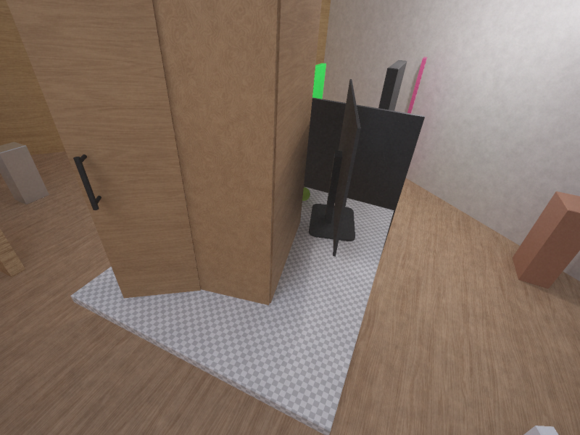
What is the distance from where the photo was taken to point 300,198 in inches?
40.23

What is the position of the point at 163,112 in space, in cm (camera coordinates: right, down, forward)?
(-23.6, -19.5, 55.0)

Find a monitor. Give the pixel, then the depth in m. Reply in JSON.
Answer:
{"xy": [317, 213], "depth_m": 1.176}

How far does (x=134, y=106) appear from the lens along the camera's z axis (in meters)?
0.535

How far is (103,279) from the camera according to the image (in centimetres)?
84.8

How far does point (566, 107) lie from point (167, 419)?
3.034 meters

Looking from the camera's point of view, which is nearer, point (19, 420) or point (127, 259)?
point (127, 259)

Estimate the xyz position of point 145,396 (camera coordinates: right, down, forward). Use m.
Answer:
(-0.670, 0.831, 1.367)

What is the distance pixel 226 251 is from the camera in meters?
0.730

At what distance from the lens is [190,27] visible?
18.49 inches

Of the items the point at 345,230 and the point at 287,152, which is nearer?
the point at 287,152

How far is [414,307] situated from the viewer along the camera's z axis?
1.889 m

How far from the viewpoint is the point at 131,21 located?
1.528 ft

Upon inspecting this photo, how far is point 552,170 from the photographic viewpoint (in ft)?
7.154

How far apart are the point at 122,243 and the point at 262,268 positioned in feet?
1.099

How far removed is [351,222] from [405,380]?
3.125 feet

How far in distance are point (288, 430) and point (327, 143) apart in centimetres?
133.2
